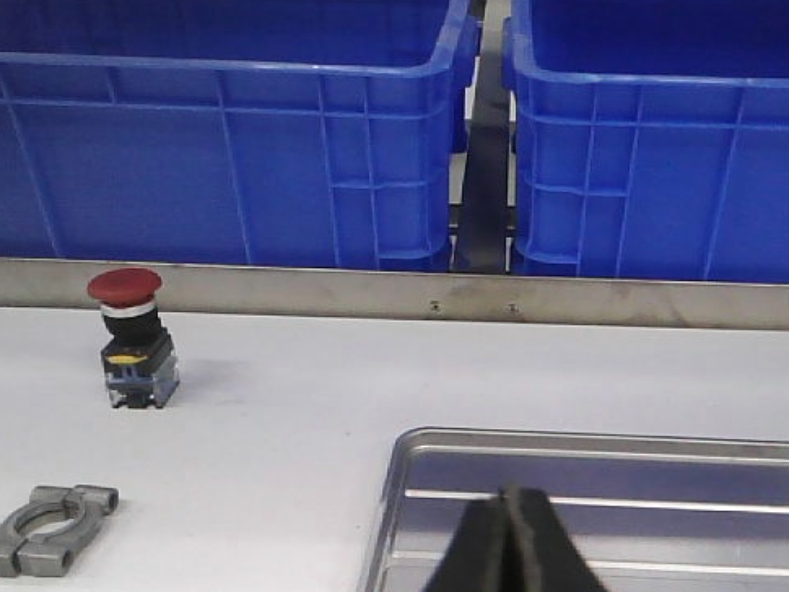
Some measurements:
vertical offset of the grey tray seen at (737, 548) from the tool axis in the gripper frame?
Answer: Shift 0.15 metres down.
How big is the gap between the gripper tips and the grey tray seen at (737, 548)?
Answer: Close to 0.29 metres.
